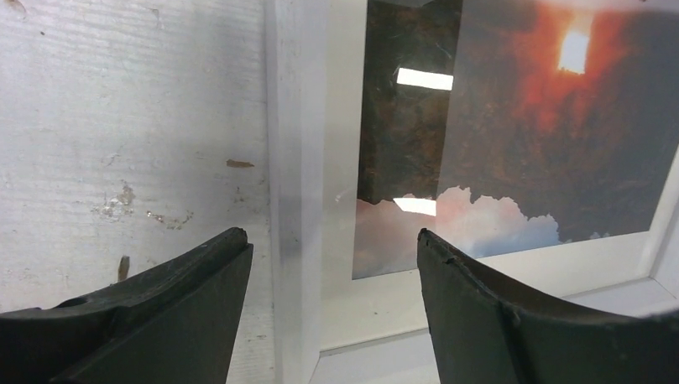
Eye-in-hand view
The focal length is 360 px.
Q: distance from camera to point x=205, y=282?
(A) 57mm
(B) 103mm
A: B
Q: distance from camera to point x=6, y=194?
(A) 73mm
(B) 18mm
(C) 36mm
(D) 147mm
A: D
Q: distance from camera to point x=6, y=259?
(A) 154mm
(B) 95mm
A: A
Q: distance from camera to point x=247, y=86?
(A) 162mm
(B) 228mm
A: A
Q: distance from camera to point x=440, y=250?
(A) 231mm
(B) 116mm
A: B
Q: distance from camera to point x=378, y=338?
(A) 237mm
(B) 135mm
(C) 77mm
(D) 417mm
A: A
